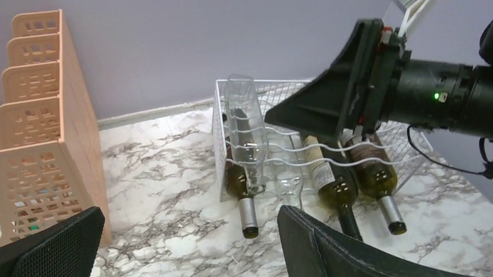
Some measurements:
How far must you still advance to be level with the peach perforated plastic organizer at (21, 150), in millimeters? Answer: 158 millimeters
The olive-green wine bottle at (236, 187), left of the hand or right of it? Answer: right
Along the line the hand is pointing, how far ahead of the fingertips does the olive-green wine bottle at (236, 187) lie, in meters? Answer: 0.268 meters
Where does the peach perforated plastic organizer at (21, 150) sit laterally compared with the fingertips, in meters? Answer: left: 0.195 meters
